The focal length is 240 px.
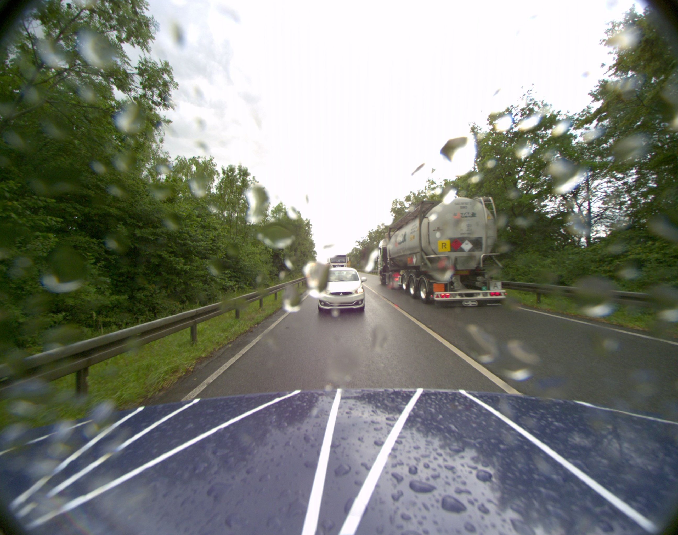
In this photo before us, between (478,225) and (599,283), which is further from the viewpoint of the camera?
(599,283)

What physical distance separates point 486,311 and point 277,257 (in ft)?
69.4

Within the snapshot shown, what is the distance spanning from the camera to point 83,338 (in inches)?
224

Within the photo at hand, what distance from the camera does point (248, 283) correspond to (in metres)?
15.1

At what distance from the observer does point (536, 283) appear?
441 inches

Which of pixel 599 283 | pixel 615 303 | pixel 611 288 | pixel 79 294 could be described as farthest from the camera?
pixel 599 283

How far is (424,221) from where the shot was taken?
8.82 meters

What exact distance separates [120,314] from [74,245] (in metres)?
2.25

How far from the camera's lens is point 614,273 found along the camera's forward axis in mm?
9316

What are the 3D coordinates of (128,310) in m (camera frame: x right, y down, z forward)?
(-6.64, 1.28, 7.47)

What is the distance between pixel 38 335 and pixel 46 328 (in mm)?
375

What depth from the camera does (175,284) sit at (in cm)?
845

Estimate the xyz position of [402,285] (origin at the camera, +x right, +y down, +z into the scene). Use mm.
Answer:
(3410, 855, 13040)

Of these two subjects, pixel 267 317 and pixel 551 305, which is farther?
pixel 551 305

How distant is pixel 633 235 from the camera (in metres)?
10.0

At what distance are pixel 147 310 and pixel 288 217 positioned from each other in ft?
82.3

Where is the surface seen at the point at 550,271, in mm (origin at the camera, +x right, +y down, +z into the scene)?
(8543, 59, 9685)

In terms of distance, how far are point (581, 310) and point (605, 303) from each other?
2.26m

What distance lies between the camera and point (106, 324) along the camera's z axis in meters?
6.60

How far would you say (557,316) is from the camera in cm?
700

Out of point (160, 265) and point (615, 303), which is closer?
point (615, 303)

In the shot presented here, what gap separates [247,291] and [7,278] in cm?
1014

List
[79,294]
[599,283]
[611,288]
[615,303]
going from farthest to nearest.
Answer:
[599,283] → [611,288] → [615,303] → [79,294]
